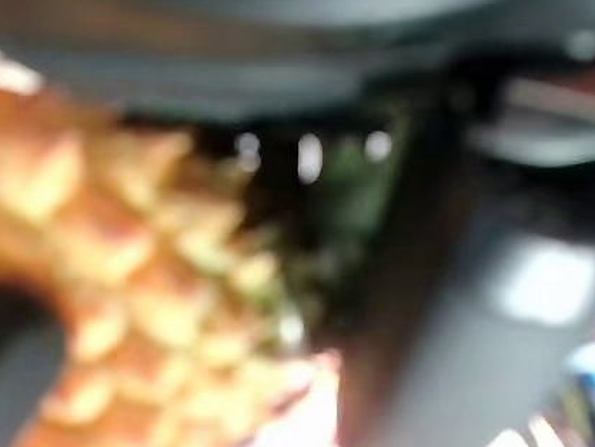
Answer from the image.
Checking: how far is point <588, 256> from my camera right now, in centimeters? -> approx. 5.0 cm
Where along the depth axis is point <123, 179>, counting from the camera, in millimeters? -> approx. 93 mm
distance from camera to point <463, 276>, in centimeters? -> approx. 5.7 cm
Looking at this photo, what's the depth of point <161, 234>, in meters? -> approx. 0.094 m
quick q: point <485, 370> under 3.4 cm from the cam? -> no
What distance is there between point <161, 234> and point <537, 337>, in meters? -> approx. 0.073 m
